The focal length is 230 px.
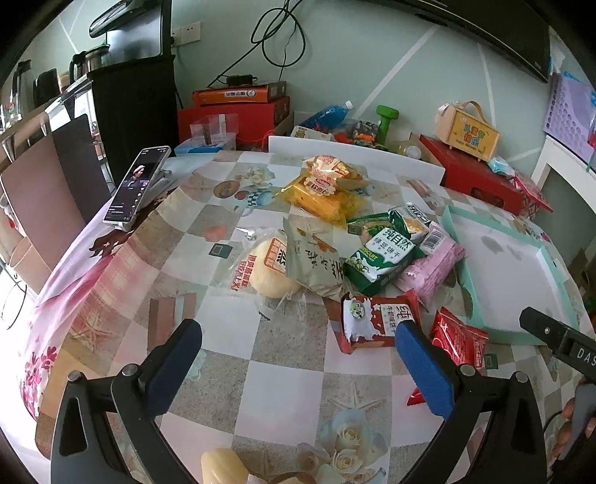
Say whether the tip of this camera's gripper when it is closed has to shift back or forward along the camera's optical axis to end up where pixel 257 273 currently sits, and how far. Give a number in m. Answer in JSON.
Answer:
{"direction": "forward", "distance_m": 0.053}

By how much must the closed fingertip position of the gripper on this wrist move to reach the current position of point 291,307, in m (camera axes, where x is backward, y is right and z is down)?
(-0.084, -0.005, 0.014)

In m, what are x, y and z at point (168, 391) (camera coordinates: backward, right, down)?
(-0.065, -0.048, 0.050)

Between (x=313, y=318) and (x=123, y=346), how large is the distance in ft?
0.61

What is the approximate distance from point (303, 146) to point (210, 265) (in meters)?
0.34

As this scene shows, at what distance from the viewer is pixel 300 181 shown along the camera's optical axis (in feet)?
0.95

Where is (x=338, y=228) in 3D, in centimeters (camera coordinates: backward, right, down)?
(-30.1, 5.5, -3.8)

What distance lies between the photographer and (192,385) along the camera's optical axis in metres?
0.16

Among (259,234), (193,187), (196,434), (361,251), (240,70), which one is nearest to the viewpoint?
(196,434)

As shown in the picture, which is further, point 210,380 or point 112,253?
point 112,253

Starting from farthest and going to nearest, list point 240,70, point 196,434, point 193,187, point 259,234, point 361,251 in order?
point 240,70 → point 193,187 → point 361,251 → point 259,234 → point 196,434

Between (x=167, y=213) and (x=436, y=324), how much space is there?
1.106 ft

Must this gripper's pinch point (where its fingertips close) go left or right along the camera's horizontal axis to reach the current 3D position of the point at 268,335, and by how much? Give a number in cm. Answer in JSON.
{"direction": "left", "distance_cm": 2.5}

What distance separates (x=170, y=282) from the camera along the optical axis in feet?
0.72

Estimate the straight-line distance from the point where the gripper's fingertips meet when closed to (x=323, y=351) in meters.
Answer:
0.08

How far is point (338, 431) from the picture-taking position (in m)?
0.14

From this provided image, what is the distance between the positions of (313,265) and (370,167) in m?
0.32

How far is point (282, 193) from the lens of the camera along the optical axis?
0.992 ft

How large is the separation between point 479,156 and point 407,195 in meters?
0.50

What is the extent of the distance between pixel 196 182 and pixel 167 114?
397 millimetres

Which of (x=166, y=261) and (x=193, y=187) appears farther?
(x=193, y=187)

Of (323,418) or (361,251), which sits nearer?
(323,418)

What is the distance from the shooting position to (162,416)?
0.429 feet

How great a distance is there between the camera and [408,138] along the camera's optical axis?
2.123 feet

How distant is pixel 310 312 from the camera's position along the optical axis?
213 millimetres

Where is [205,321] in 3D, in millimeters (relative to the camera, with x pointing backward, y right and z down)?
(-198, -86, 61)

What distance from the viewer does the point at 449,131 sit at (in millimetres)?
510
